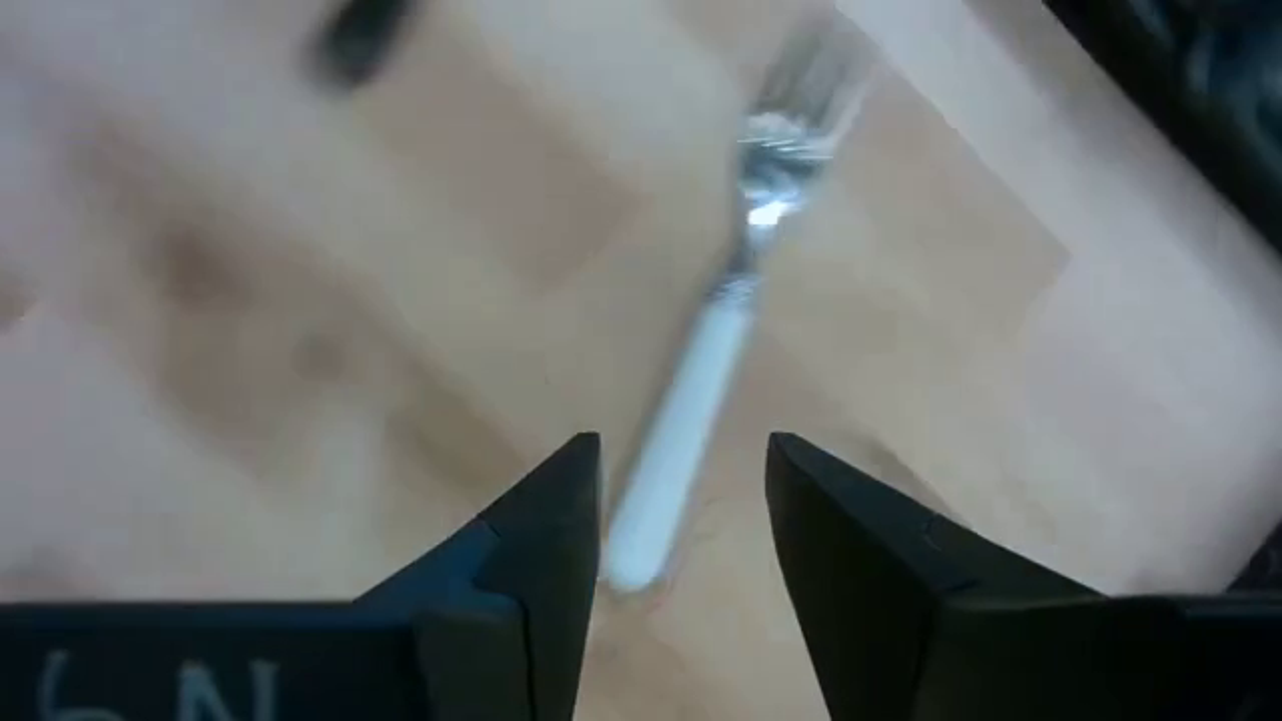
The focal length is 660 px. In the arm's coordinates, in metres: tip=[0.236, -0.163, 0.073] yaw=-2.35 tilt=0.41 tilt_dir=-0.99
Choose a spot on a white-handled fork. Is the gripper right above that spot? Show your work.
White-handled fork: at (714, 381)
Where the gripper would land: (647, 436)
Gap right in the picture ≈ 0.019 m
Gap up in the picture ≈ 0.016 m
Picture right, in the arm's axes = (cos(yaw), sin(yaw)) = (cos(-2.35), sin(-2.35)) = (-0.703, -0.711)
Picture up, in the arm's axes = (-sin(yaw), cos(yaw)) = (0.711, -0.703)
Move = gap right · picture right + gap up · picture up = 0.019 · (-0.703, -0.711) + 0.016 · (0.711, -0.703) = (-0.002, -0.025) m
Target = tip + move = (0.236, -0.163) + (-0.002, -0.025) = (0.234, -0.188) m
Distance to move = √((-0.002)² + (-0.025)²) = 0.025 m
Lined up (within 0.02 m)? 0.025 ≥ 0.02, so no
